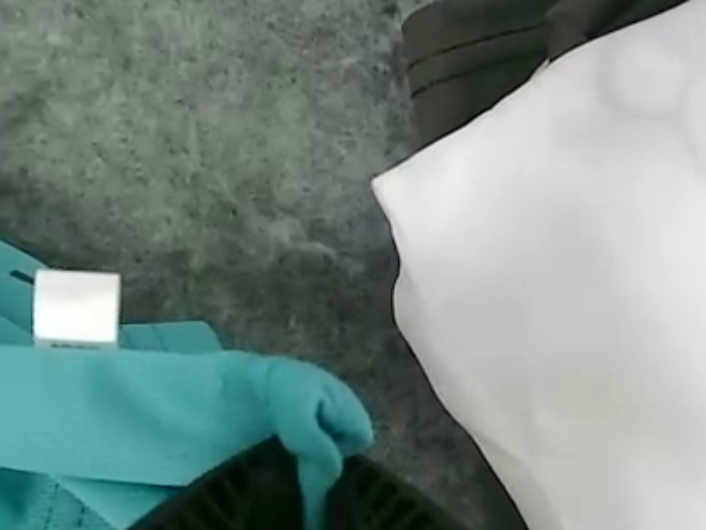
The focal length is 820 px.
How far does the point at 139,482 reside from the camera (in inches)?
5.49

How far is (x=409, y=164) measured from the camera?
0.176 m

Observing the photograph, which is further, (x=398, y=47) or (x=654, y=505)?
(x=398, y=47)

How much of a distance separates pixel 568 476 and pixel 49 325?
10.6cm

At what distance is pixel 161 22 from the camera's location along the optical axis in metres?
0.201

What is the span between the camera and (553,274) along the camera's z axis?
170 millimetres

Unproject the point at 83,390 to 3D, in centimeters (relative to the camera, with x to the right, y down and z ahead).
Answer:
(-4.6, 2.1, 13.8)

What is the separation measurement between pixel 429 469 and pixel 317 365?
0.121 ft

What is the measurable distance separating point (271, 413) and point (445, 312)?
5.0 centimetres

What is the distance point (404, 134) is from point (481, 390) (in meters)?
0.071

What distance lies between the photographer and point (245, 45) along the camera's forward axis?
20.2 cm

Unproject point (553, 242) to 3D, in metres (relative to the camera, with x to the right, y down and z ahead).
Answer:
(0.042, -0.005, 0.172)

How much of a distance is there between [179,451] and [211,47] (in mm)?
105

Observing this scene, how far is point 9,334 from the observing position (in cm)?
15.6

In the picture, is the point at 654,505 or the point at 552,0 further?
the point at 552,0

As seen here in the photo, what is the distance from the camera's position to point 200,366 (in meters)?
0.138

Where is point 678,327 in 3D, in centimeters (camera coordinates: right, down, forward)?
(6.7, 1.3, 17.1)

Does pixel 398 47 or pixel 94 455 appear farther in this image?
pixel 398 47

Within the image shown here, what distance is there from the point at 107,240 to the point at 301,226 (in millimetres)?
46

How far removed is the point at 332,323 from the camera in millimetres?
196

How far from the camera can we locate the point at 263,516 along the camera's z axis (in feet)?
0.383
